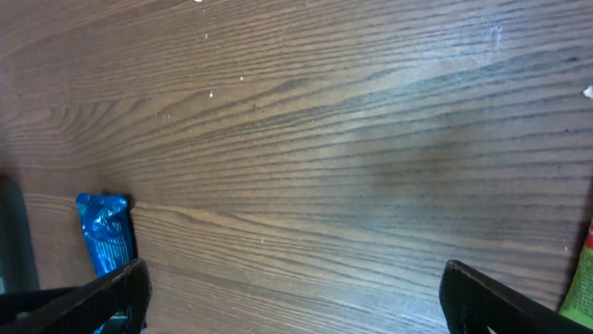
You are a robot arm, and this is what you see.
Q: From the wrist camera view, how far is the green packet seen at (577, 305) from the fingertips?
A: approximately 20.2cm
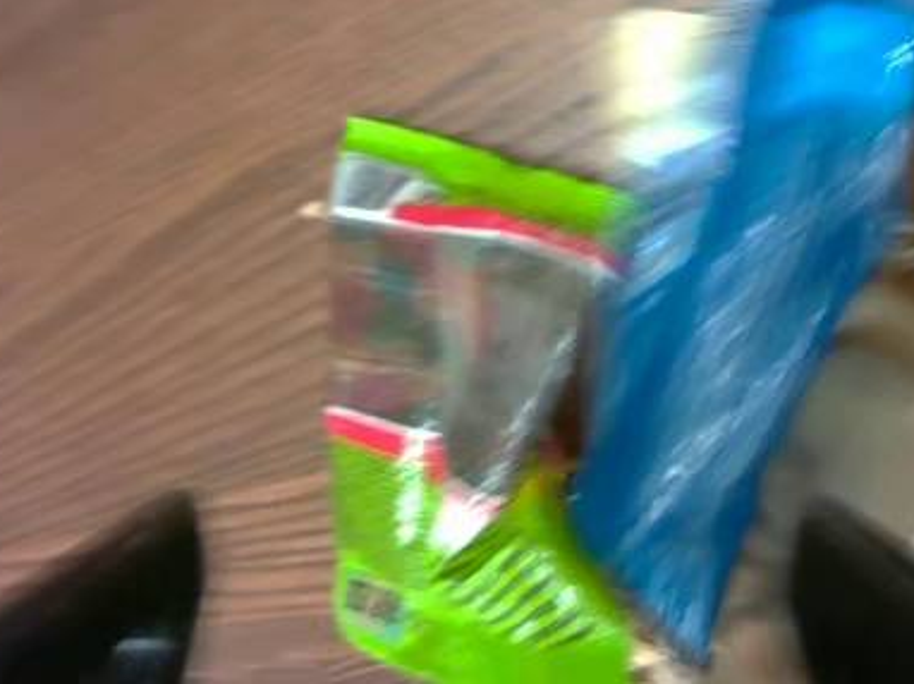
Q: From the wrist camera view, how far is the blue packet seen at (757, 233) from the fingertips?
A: approximately 10.1cm
